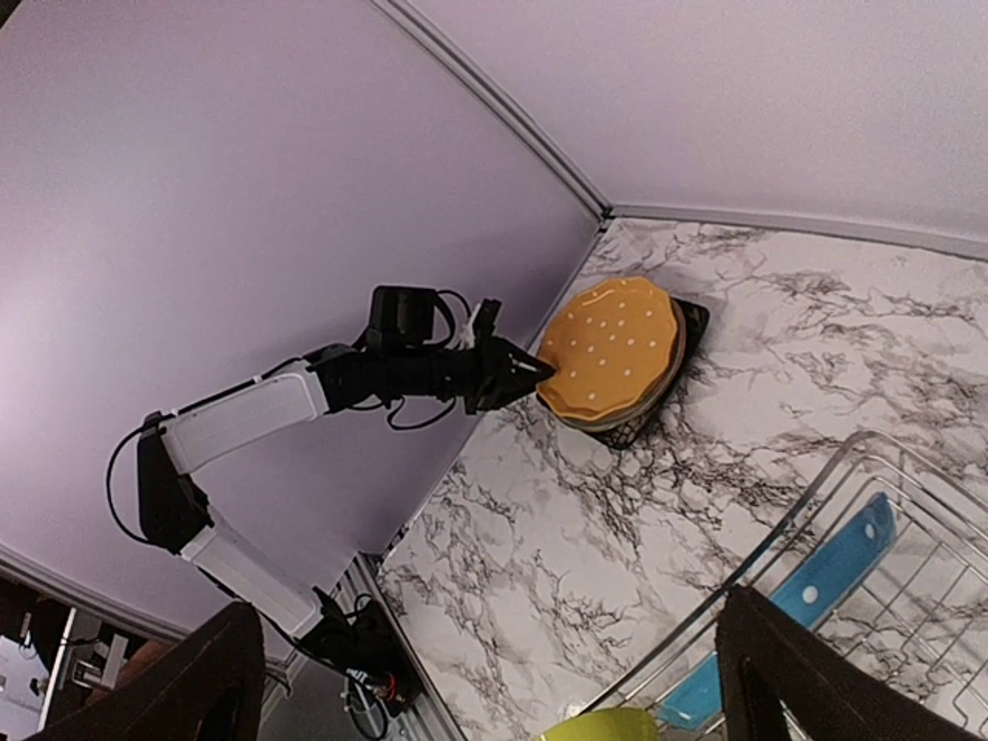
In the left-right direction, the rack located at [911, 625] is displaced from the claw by 32 cm right.
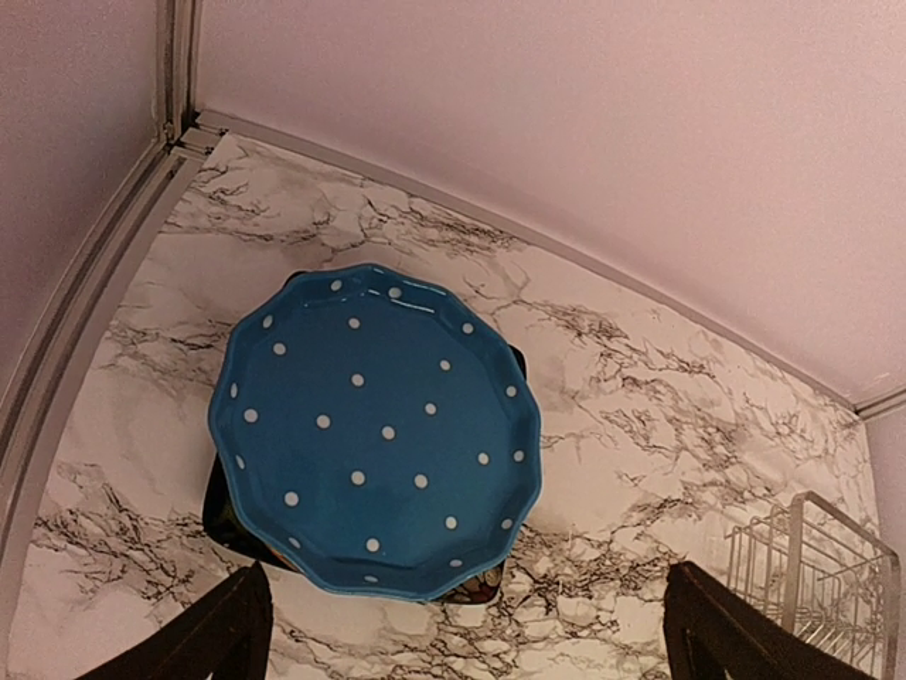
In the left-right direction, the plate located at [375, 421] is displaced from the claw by 5 cm left.
